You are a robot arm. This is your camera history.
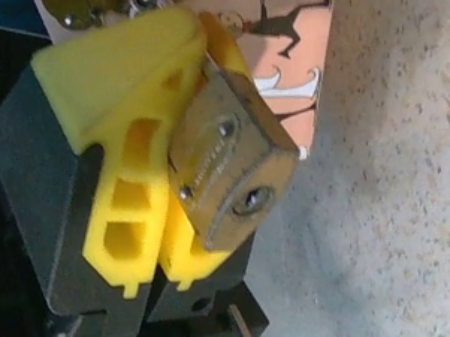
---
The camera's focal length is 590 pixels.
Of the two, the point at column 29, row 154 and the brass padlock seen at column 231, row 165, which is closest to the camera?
The brass padlock seen at column 231, row 165.
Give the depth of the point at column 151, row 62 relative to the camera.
Roughly 127 millimeters.
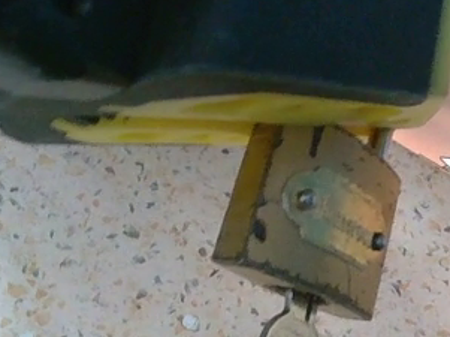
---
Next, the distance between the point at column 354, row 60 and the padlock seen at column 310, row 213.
Roughly 24 millimeters.
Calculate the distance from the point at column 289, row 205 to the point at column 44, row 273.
Roughly 104 millimeters.
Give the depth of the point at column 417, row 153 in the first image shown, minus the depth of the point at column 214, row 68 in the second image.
141 millimeters.
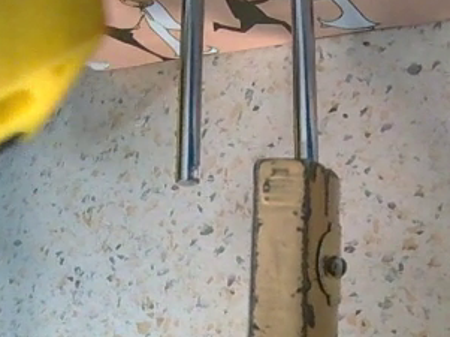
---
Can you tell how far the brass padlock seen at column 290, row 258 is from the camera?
Roughly 75 millimeters.
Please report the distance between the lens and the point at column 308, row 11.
Roughly 107 millimeters.
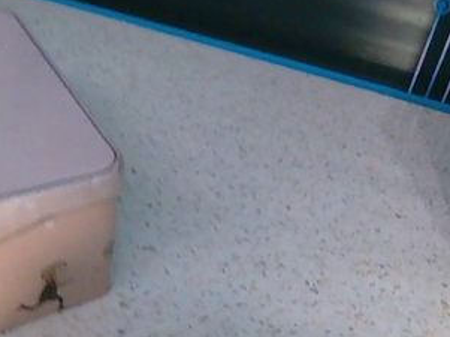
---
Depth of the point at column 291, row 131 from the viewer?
Roughly 484 millimeters.
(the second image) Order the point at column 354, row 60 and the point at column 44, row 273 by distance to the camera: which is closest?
The point at column 354, row 60.
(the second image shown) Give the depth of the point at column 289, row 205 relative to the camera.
Roughly 77 millimeters.
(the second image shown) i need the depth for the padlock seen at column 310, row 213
Roughly 77 millimeters.
